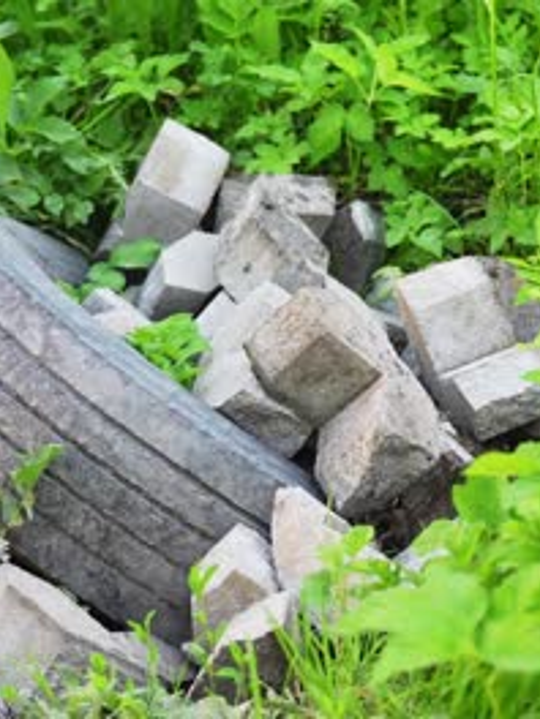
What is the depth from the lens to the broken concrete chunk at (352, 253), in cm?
431.2
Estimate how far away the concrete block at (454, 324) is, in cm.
392.4
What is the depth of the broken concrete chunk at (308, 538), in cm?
344.1
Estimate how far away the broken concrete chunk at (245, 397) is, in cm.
376.2
